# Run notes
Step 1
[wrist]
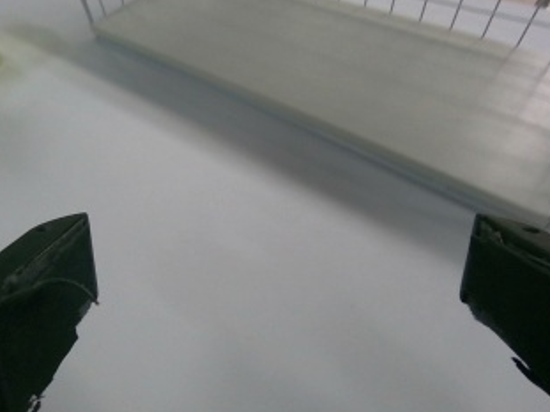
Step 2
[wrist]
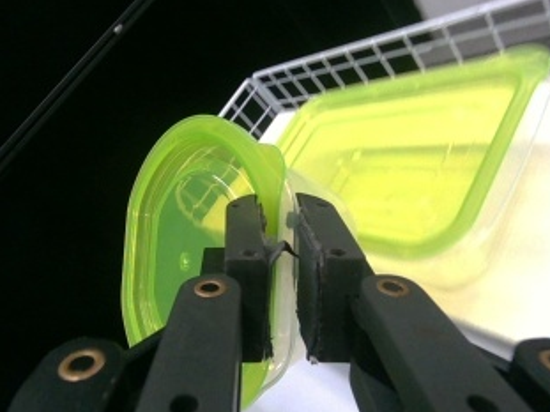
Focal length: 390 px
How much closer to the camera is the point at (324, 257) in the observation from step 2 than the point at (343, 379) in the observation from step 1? 9.4 cm
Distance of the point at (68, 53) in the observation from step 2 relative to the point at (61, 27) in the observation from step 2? 6.9 cm
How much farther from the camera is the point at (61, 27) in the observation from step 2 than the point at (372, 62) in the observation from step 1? 70.5 cm
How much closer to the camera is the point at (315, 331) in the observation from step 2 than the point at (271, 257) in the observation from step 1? 12.9 cm
